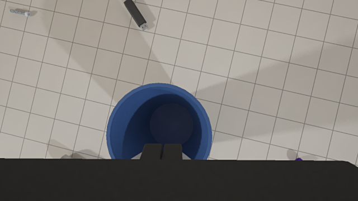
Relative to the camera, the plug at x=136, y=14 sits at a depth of 12.0 in.
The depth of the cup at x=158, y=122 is 12.0 in.
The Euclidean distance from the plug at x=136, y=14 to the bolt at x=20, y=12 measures 6.0 in.
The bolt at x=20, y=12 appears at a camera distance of 12.5 in.
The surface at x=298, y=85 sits 11.7 in from the camera.
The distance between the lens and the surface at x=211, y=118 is 11.9 in.
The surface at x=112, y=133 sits 8.0 in from the camera.
